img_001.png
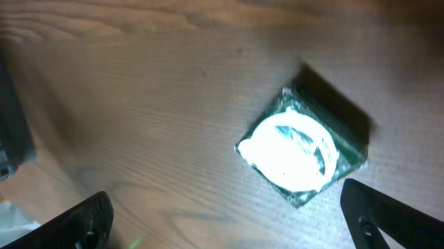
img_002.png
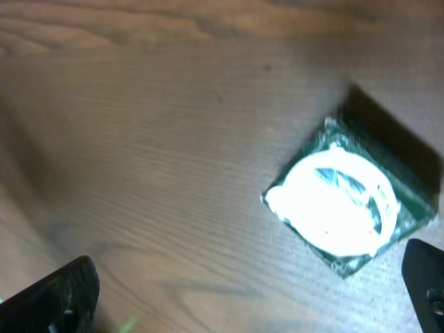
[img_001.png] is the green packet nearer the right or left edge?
right
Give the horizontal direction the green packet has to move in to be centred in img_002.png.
left
